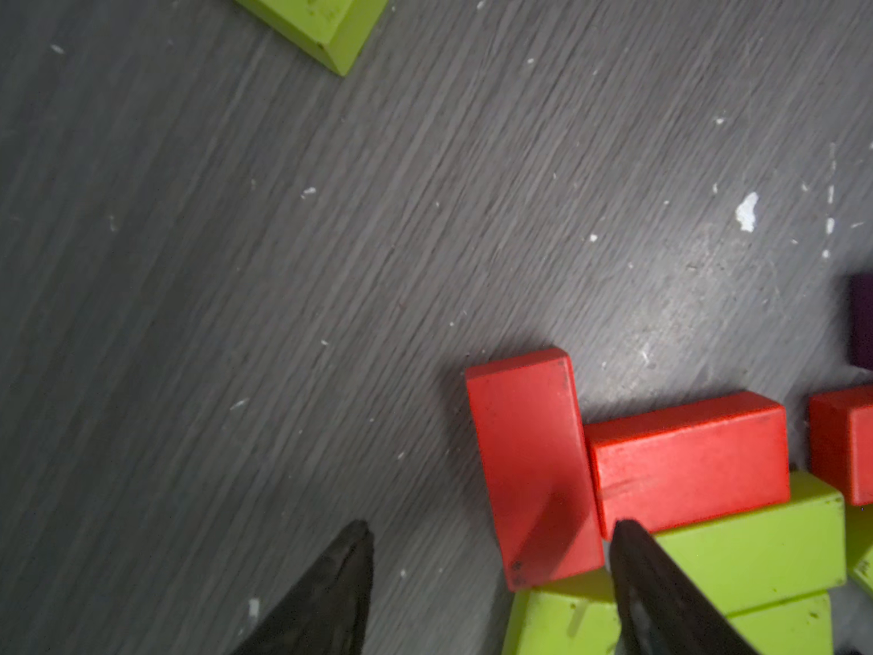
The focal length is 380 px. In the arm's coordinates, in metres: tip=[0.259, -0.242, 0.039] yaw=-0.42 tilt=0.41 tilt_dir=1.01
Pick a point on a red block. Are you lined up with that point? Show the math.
Red block: at (533, 462)
Spot straight below the gripper: (482, 497)
Error right in the image ≈ 0.013 m
Error up in the image ≈ 0.016 m
Image right, in the arm's axes = (cos(yaw), sin(yaw)) = (cos(-0.42), sin(-0.42)) = (0.913, -0.408)
Image up, in the arm's axes = (-sin(yaw), cos(yaw)) = (0.408, 0.913)
Move = error right × image right + error up × image up = 0.013 × (0.913, -0.408) + 0.016 × (0.408, 0.913) = (0.018, 0.009) m
Target = tip + move = (0.259, -0.242) + (0.018, 0.009) = (0.277, -0.233) m
Length of the move = √(0.018² + 0.009²) = 0.02012 m
Lined up (within 0.02 m)? 0.02012 ≥ 0.02, so no
